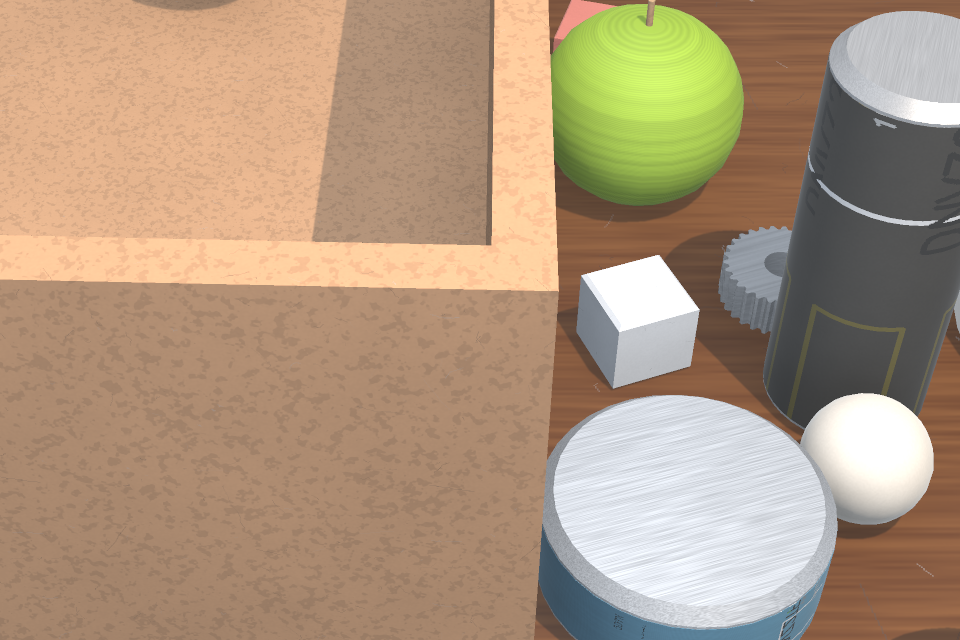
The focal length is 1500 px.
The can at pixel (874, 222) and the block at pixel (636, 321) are 9 cm apart.
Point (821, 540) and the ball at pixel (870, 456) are 4 cm apart.
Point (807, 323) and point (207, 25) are 32 cm apart.
